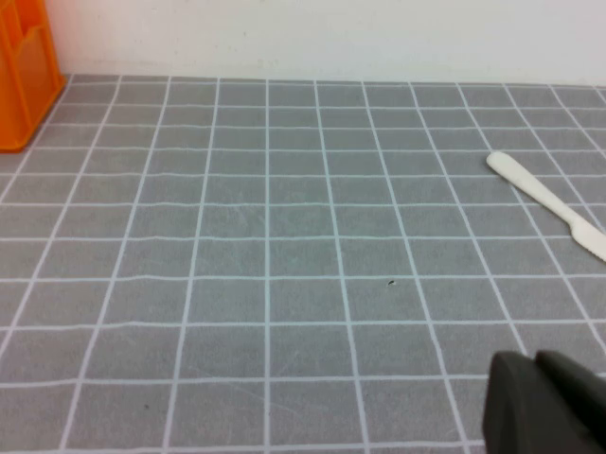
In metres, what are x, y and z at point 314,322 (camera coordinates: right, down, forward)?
(0.009, 0.052, 0.358)

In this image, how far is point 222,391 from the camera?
0.316 meters

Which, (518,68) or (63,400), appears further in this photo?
(518,68)

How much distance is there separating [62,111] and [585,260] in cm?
46.1

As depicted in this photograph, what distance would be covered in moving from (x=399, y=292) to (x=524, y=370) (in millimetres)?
281

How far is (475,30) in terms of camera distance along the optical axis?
58.6 centimetres

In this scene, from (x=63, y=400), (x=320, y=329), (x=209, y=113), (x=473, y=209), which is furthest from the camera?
(x=209, y=113)

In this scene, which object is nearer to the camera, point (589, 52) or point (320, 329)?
point (320, 329)

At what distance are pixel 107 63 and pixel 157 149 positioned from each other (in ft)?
0.499

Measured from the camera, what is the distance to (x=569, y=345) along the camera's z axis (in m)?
0.363

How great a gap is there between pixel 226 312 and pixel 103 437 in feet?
0.332

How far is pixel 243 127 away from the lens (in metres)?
0.529

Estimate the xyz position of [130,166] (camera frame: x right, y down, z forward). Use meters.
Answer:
(-0.140, -0.060, 0.474)

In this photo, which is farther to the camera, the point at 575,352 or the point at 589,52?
the point at 589,52

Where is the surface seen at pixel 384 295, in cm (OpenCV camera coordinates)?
(5.6, 3.7, 38.0)

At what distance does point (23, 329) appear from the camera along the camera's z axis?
0.340 metres

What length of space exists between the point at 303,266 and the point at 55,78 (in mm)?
327

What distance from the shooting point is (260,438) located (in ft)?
0.975

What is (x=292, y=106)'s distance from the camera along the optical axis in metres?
0.563

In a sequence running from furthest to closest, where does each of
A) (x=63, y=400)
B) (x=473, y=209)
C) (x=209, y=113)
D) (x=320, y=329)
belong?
(x=209, y=113) → (x=473, y=209) → (x=320, y=329) → (x=63, y=400)

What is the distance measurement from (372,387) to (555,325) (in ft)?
0.446

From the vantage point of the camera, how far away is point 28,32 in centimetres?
49.1

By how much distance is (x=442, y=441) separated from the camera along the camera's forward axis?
1.000 feet
